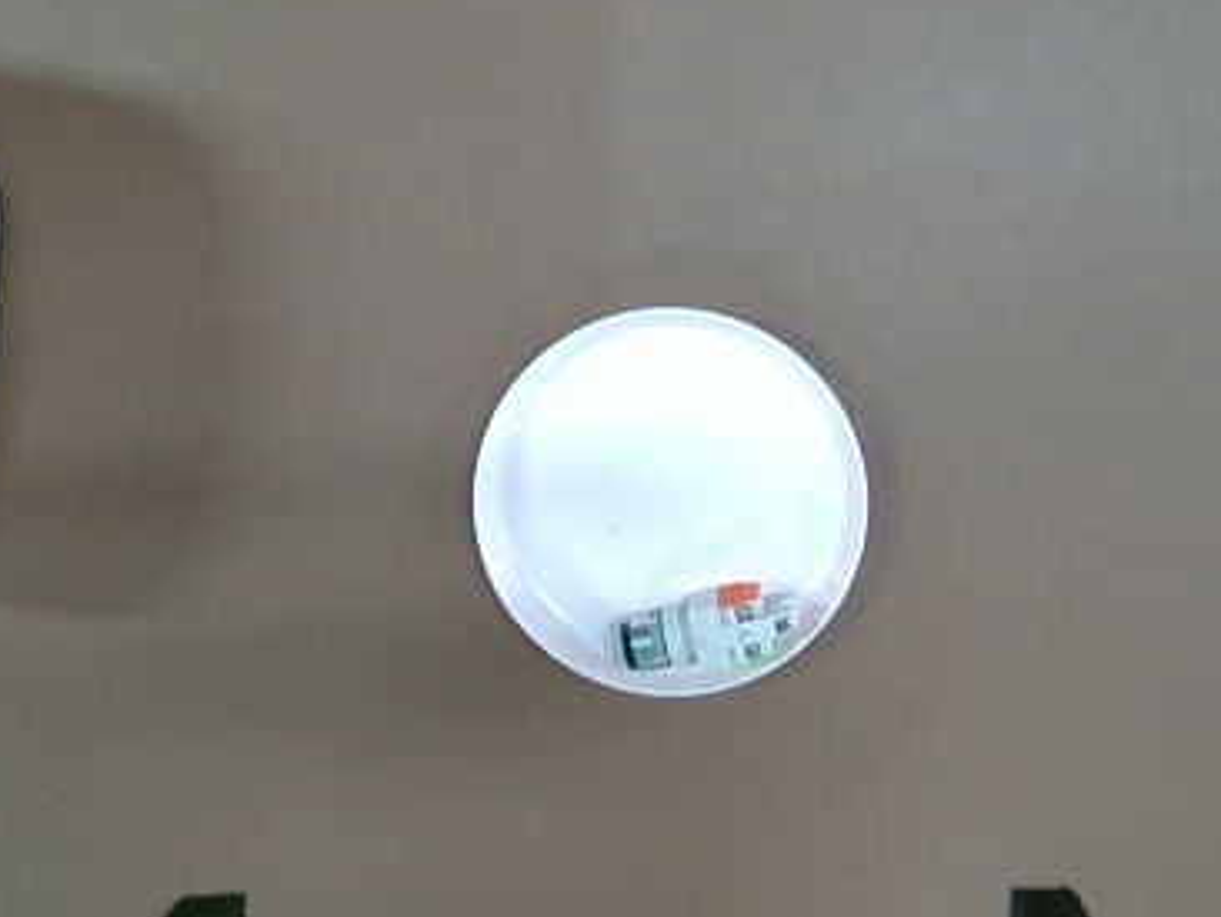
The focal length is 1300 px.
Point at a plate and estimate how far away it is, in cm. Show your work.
Position in the image: (665, 455)
Edges: (475, 501), (865, 501)
Apparent span = 865 − 475 = 390 px
True span ≈ 18.4 cm
Distance = focal length × true span / apparent span = 1300 × 18.4 / 390 = 61.3 cm
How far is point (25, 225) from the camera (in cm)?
61.5
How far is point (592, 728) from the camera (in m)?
0.640
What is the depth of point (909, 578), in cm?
62.5
